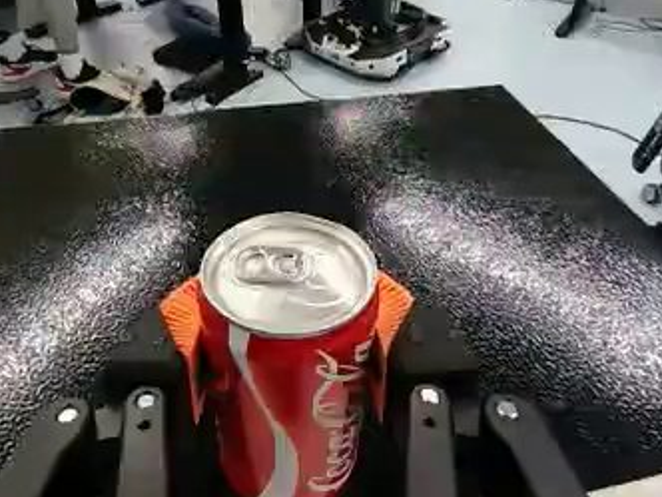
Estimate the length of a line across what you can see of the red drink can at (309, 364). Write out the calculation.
True size ≈ 4.6 cm
Edge pixels: (210, 364), (363, 364)
Size in the image = 363 - 210 = 153 px
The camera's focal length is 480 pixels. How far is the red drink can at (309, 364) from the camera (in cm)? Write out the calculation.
Distance from the camera = focal length * true size / size in the image = 480 * 4.6 / 153 = 14.4 cm
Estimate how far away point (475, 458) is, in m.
0.116
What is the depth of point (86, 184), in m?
0.340
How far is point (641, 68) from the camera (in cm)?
231.0
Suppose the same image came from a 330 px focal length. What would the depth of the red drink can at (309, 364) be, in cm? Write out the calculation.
Distance from the camera = focal length * true size / size in the image = 330 * 4.6 / 153 = 9.9 cm
